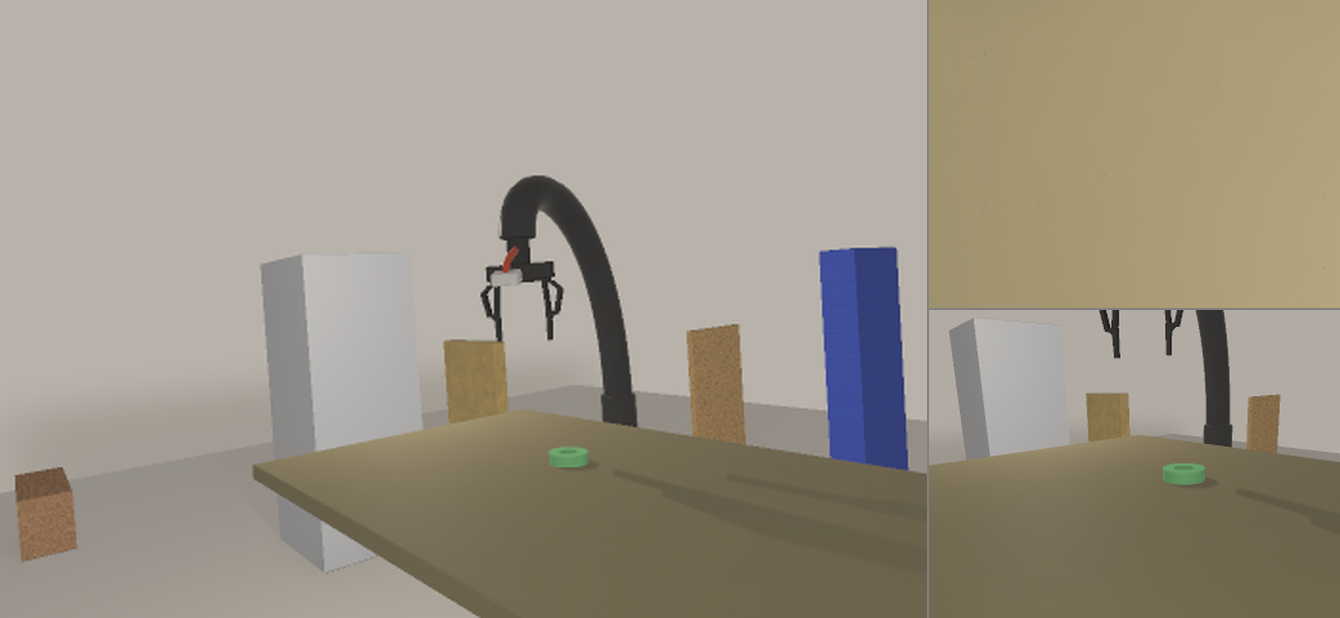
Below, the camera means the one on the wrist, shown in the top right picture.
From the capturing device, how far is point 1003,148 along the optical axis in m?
0.340

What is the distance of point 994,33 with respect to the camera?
32.5cm

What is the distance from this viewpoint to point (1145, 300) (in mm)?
352

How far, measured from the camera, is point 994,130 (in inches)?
13.30

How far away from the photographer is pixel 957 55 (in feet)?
1.083

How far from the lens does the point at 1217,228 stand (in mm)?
336

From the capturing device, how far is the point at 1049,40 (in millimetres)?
322
